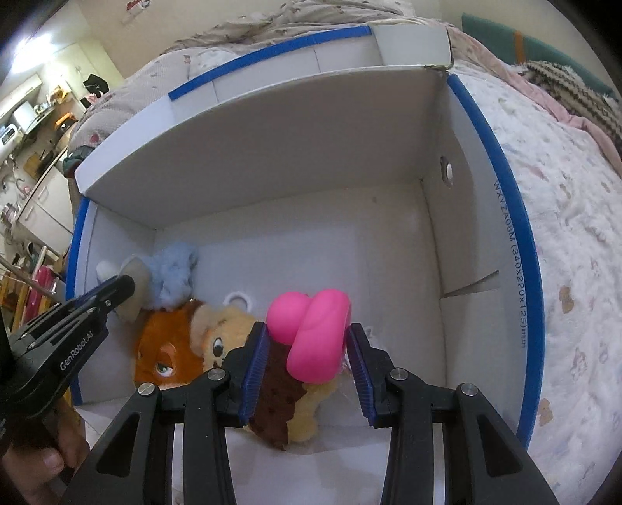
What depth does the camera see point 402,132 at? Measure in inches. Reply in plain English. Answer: Roughly 5.5in from the viewpoint.
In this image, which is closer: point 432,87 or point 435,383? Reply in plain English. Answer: Should be point 432,87.
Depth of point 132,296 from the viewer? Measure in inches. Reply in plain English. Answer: The depth is 6.8in.
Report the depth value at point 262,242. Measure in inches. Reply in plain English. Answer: 8.8in or so.
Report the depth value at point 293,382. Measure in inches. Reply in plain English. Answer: I'd say 5.3in.
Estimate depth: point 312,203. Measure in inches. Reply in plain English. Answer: Roughly 8.6in from the viewpoint.
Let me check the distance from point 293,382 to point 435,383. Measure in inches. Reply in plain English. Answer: roughly 4.7in
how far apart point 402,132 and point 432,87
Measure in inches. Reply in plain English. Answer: That's roughly 1.8in.
